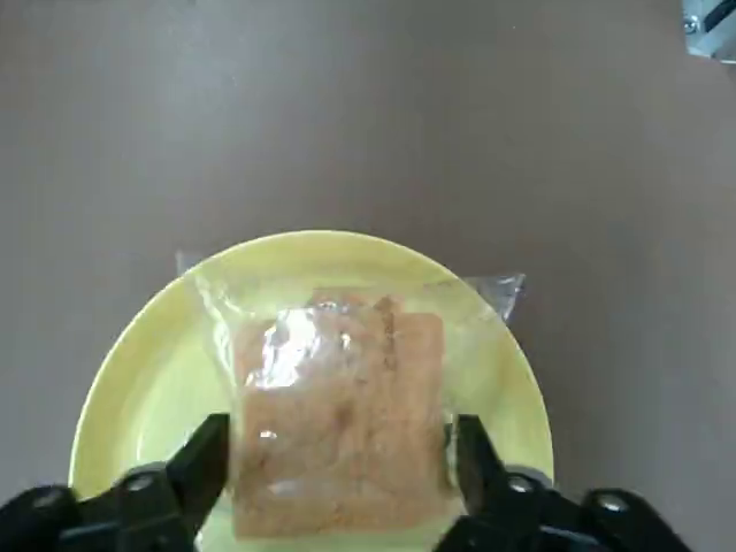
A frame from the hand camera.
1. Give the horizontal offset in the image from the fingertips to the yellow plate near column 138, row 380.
8.6 cm to the left
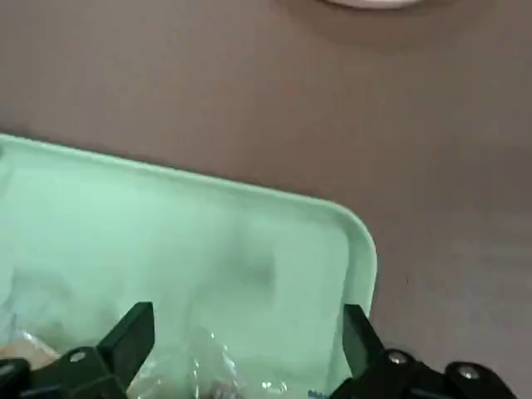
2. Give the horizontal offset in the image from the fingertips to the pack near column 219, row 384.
1.9 cm to the left
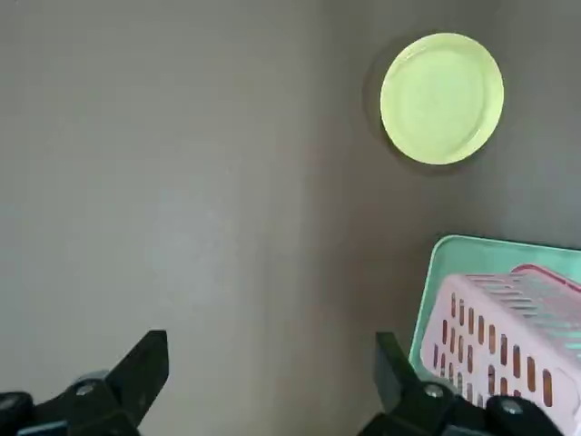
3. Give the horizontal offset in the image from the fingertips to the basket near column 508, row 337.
19.8 cm to the right
